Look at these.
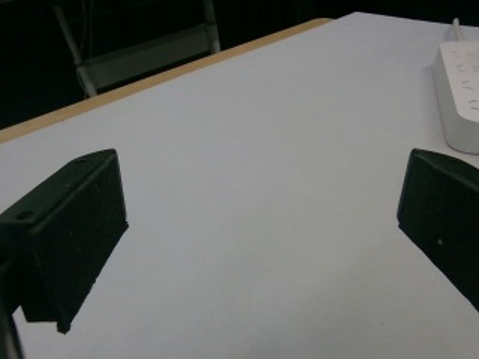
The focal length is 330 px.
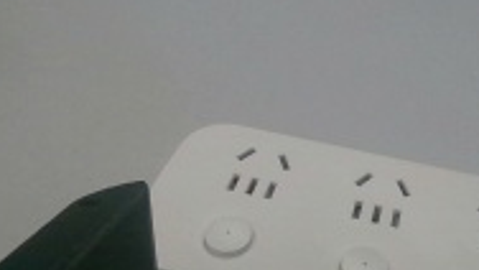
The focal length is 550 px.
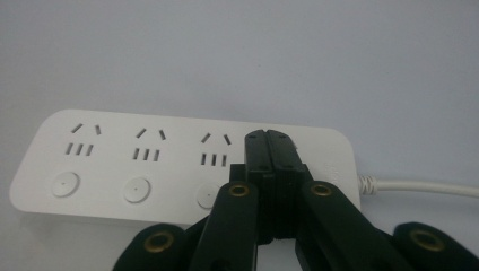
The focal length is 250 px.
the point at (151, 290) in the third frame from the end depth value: 20 centimetres
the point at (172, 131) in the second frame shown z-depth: 25 centimetres
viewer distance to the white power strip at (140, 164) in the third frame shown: 15 centimetres
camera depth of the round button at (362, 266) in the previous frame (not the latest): 16 centimetres
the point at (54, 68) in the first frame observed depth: 138 centimetres
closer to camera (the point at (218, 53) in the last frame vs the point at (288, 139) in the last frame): the point at (288, 139) in the last frame
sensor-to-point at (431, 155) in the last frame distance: 19 centimetres
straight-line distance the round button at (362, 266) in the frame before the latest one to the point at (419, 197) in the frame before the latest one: 4 centimetres
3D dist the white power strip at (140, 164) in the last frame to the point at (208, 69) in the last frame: 11 centimetres
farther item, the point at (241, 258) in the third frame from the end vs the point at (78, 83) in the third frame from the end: the point at (78, 83) in the third frame from the end
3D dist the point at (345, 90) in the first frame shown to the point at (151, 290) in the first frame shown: 33 centimetres
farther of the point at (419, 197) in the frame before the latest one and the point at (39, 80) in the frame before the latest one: the point at (39, 80) in the frame before the latest one
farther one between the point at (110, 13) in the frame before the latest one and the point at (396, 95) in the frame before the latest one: the point at (110, 13) in the frame before the latest one
